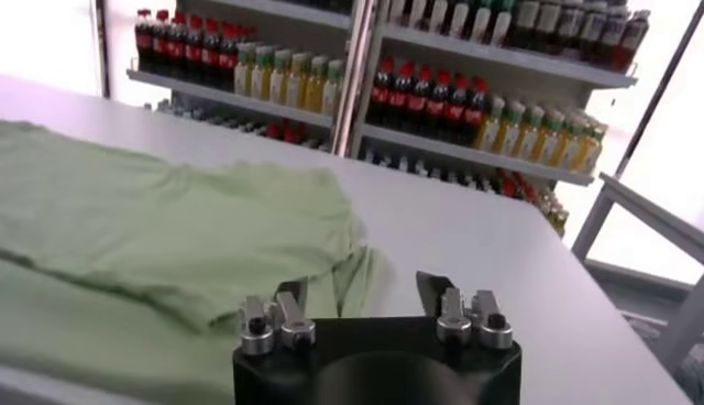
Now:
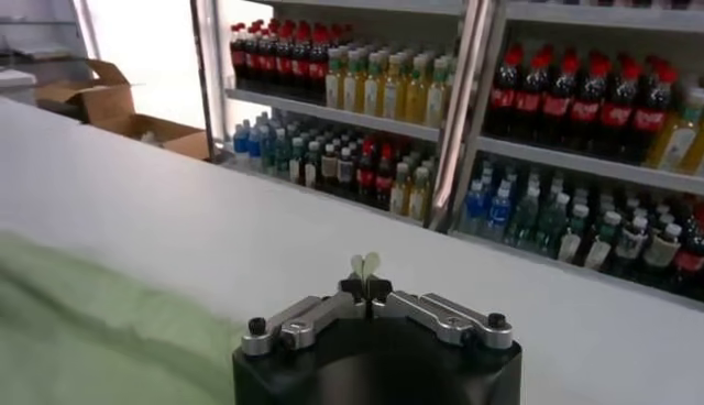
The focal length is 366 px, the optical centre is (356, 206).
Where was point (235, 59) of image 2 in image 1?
[141, 43]
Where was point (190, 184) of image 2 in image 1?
[149, 121]
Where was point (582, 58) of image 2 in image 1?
[433, 73]
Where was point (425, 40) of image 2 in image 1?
[319, 47]
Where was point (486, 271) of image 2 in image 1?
[372, 173]
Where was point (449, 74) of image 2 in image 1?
[340, 74]
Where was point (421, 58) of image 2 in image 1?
[318, 59]
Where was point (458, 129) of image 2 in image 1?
[347, 115]
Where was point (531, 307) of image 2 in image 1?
[397, 186]
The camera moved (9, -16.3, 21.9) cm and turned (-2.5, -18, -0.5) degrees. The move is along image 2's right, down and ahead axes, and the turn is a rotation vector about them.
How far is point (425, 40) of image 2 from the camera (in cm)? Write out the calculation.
Match in image 1: (319, 47)
Lens distortion: small
With the camera's turn undone = (319, 47) rotated by (2.5, 18, 0.5) degrees = (437, 25)
Parallax in y = 25 - 40 = -15 px
Pixels from centre = 25 - 206 = -181 px
Depth = (focal length · move down - pixels from centre · move ahead) / parallax = (366 · (-16.3) - (-181) · 21.9) / (-15) = (-5965.8 - (-3963.9)) / (-15) = -2001.9 / (-15) = 133.5 cm
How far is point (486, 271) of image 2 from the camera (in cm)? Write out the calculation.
Match in image 1: (372, 173)
Lens distortion: small
With the camera's turn undone = (372, 173) rotated by (2.5, 18, 0.5) degrees = (494, 155)
Parallax in y = 155 - 271 = -116 px
Pixels from centre = 155 - 206 = -51 px
Depth = (focal length · move down - pixels from centre · move ahead) / parallax = (366 · (-16.3) - (-51) · 21.9) / (-116) = (-5965.8 - (-1116.9)) / (-116) = -4848.9 / (-116) = 41.8 cm
